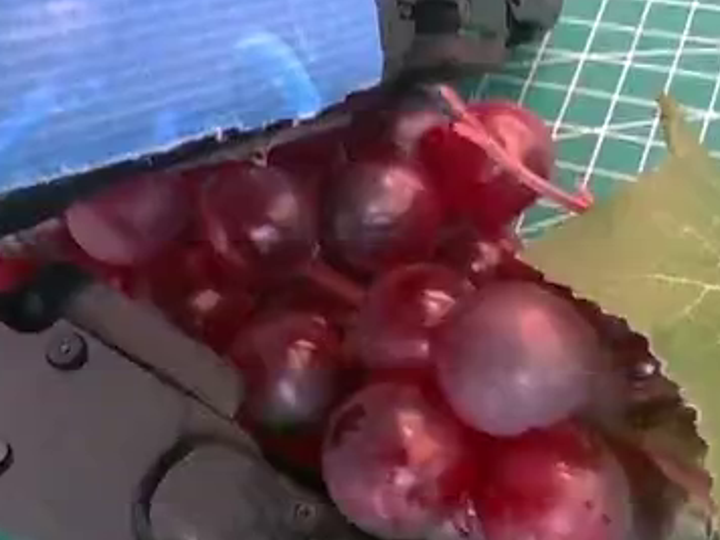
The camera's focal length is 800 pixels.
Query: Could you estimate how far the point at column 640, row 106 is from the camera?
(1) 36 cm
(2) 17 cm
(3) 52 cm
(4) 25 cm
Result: (2) 17 cm
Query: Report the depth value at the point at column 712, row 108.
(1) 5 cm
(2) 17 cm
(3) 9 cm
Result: (2) 17 cm
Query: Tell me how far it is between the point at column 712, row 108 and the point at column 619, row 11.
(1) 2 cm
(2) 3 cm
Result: (2) 3 cm
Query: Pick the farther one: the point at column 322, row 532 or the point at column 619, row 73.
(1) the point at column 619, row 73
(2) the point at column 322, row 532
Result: (1) the point at column 619, row 73
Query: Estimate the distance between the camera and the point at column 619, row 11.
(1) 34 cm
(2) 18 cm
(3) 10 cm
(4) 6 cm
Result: (2) 18 cm
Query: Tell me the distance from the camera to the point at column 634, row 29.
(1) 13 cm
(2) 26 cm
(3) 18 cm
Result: (3) 18 cm
